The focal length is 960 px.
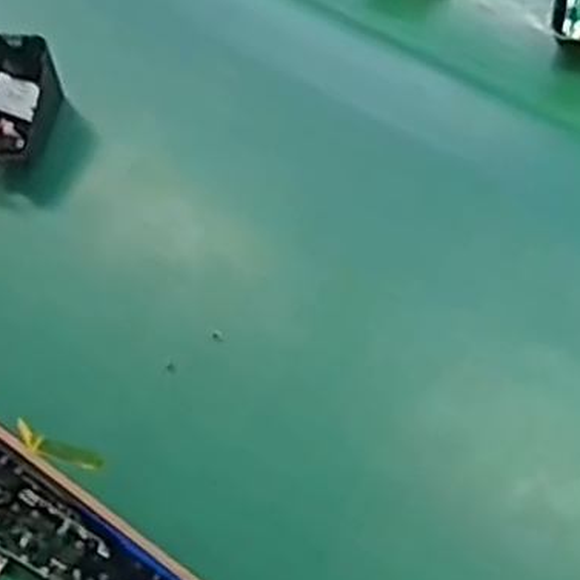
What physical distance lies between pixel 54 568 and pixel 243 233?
0.214 metres

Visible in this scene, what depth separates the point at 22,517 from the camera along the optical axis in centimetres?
55.7

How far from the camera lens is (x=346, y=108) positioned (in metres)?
0.529

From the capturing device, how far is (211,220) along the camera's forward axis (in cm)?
50.9

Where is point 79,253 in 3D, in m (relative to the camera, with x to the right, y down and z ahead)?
(-0.110, -0.017, 0.526)

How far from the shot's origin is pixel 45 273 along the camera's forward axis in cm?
52.2

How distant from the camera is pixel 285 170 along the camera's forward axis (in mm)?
517

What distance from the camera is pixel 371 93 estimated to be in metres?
0.536

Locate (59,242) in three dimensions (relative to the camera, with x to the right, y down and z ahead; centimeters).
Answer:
(-12.2, -2.3, 53.7)

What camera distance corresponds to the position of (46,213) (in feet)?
1.805

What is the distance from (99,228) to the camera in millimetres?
526

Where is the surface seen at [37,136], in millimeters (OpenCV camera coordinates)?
(-133, -79, 545)

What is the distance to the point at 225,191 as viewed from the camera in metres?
0.514
